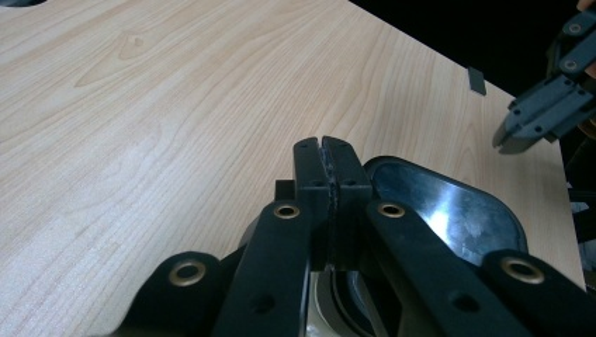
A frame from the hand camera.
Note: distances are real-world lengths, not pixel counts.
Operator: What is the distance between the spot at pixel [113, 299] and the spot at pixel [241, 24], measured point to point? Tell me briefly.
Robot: Best guess: 0.254 m.
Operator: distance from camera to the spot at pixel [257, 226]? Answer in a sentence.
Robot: That's 0.071 m.
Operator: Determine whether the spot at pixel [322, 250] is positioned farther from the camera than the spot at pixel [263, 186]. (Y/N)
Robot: N
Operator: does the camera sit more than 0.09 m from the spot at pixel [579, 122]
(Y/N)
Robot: Y
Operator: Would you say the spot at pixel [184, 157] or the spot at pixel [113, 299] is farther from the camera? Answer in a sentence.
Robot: The spot at pixel [184, 157] is deeper.
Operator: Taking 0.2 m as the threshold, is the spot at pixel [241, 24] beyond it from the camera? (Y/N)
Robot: Y
